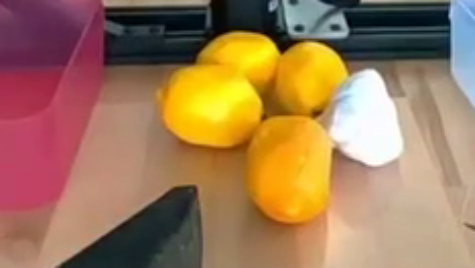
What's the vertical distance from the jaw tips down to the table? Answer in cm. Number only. 18.5
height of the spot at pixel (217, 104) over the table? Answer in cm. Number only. 3.4
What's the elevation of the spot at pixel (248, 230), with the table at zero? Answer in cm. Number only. 0.0
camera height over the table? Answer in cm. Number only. 25.9
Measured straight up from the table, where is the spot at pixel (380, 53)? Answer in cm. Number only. 0.0
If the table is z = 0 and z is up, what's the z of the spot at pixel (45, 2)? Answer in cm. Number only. 5.6
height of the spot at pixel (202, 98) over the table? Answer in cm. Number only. 3.7
